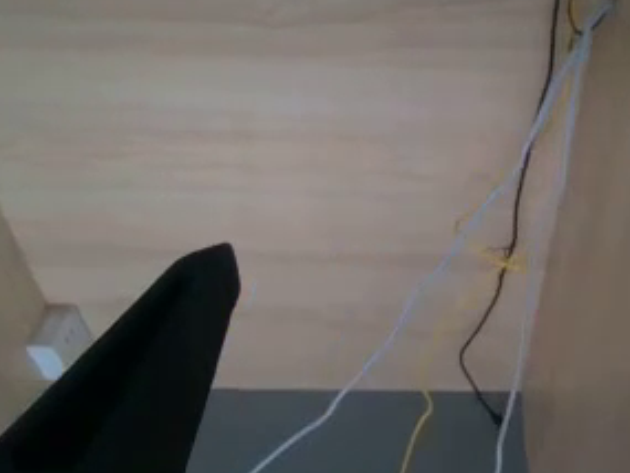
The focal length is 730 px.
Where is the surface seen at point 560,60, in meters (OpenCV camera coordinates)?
(0.262, -0.188, 0.778)

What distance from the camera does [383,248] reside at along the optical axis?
101.9cm

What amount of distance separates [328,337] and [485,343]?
0.793 feet

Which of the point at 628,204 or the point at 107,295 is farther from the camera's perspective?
the point at 107,295

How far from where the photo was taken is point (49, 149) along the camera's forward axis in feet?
3.268

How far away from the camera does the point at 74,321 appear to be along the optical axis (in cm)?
117.3

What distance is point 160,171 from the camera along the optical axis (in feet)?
3.247

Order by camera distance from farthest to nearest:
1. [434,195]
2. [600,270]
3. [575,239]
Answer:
[434,195]
[575,239]
[600,270]

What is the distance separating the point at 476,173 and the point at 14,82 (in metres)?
0.536

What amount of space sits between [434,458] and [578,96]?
61.2cm

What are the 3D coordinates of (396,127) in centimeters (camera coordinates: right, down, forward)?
(9.9, -12.8, 89.0)

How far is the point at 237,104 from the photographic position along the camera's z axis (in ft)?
2.976

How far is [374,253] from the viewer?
1028 mm

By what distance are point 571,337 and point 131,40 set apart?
23.06 inches

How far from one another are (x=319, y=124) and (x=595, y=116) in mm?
327

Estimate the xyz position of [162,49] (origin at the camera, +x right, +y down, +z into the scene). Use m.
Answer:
(-0.158, -0.200, 0.877)

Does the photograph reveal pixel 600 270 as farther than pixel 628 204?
Yes

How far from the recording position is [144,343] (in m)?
0.106

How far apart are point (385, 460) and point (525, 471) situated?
21.7 cm

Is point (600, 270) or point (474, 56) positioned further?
point (474, 56)

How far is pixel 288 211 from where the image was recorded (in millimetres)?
1002

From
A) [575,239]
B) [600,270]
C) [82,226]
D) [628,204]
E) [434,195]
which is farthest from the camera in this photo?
[82,226]

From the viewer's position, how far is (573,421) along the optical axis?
80.1 centimetres
